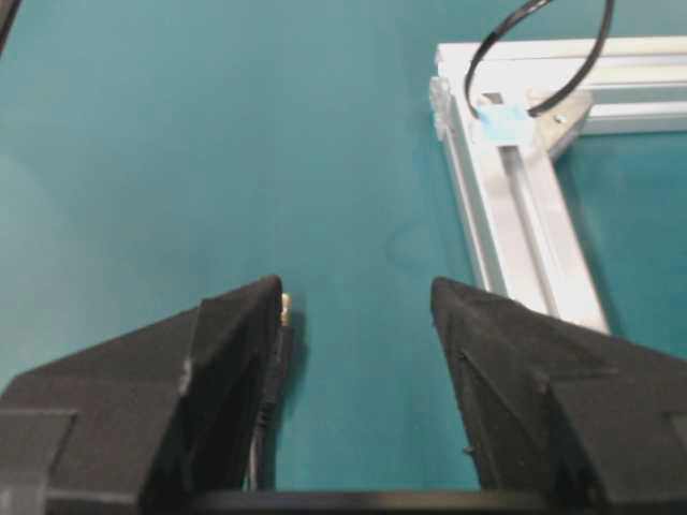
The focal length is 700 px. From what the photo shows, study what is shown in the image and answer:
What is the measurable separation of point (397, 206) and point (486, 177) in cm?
4.1

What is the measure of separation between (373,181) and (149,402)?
214 mm

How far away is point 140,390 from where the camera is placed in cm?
7.8

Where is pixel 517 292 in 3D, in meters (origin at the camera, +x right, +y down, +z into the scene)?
(0.057, 0.008, 0.224)

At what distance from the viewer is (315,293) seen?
0.252m

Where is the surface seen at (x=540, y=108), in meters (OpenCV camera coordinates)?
(0.074, -0.058, 0.255)

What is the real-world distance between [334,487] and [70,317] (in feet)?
0.353

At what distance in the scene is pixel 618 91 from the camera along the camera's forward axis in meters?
0.279

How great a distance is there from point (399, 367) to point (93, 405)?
170mm

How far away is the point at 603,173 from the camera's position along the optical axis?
0.290 metres

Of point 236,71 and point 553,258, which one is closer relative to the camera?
point 553,258

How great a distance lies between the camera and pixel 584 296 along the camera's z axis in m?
0.225

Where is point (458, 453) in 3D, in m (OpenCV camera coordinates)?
(0.038, 0.059, 0.221)

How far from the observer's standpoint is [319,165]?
28.5 centimetres

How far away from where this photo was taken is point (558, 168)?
0.950 ft

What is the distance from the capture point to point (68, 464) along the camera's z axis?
67 millimetres

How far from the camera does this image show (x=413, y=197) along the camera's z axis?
0.278 m

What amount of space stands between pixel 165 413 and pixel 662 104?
0.275 meters

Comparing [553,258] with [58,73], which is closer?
[553,258]

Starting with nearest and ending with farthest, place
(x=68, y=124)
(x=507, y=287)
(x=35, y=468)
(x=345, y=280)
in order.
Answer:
(x=35, y=468) < (x=507, y=287) < (x=345, y=280) < (x=68, y=124)

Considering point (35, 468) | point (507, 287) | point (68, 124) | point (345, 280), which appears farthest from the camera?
point (68, 124)

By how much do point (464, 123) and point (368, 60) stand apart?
79mm
